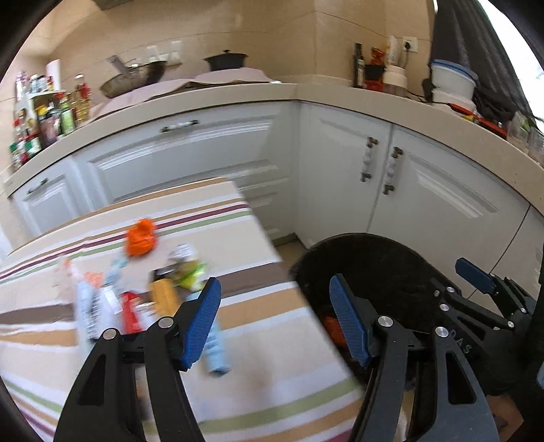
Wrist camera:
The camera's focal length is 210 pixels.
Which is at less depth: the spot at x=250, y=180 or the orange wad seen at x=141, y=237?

The orange wad seen at x=141, y=237

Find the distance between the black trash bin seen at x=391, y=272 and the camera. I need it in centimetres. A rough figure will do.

35cm

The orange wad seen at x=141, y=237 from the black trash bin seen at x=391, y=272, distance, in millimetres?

413mm

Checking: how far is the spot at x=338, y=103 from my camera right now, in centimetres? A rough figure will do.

47cm

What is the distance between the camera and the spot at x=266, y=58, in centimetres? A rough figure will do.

92cm

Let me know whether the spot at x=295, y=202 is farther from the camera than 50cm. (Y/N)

Y

